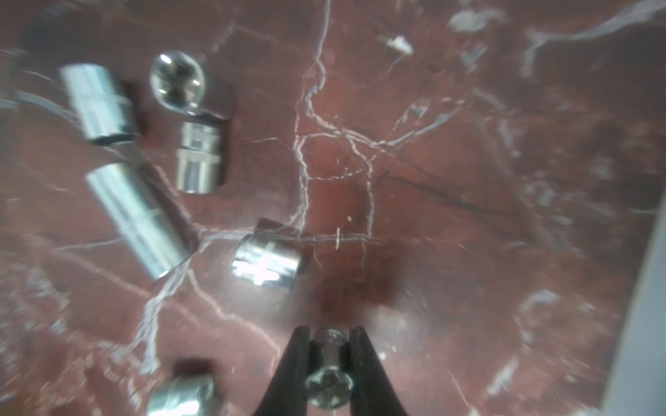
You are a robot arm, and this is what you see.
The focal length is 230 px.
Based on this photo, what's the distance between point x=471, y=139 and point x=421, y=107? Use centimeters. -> Roughly 2.5 cm
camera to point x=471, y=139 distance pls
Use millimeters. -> Roughly 98 mm
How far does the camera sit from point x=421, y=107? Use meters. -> Roughly 0.097 m
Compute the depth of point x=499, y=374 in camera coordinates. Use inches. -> Roughly 4.4 in
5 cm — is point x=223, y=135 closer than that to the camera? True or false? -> False
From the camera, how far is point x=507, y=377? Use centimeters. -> Roughly 11.3 cm
